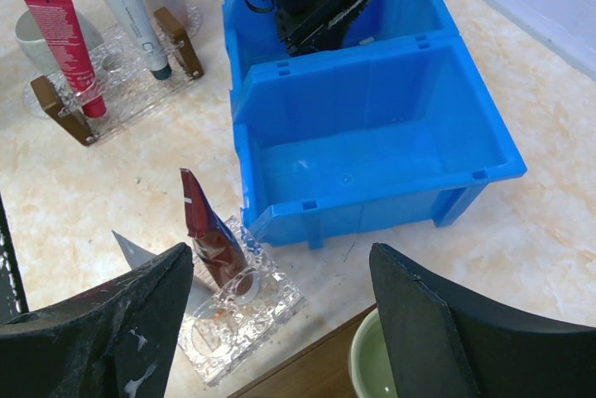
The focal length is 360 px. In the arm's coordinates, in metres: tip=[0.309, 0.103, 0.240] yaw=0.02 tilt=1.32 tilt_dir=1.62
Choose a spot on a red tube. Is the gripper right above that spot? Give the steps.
Red tube: pixel (71, 58)
Spot straight below the gripper: (305, 322)
Gap right in the picture ~ -0.259 m
Gap up in the picture ~ 0.273 m
Picture right, in the arm's axes = (cos(yaw), sin(yaw)) = (cos(0.02), sin(0.02)) = (1.000, 0.020)
Picture up, in the arm's axes = (-sin(yaw), cos(yaw)) = (-0.020, 1.000)
Move = gap right * picture right + gap up * picture up = -0.259 * (1.000, 0.020) + 0.273 * (-0.020, 1.000) = (-0.264, 0.268) m
Goal = tip + move = (0.309, 0.103) + (-0.264, 0.268) = (0.045, 0.371) m
Length of the move = sqrt((-0.264)**2 + 0.268**2) = 0.376 m
Lined up (within 0.02 m)? 0.376 >= 0.02, so no
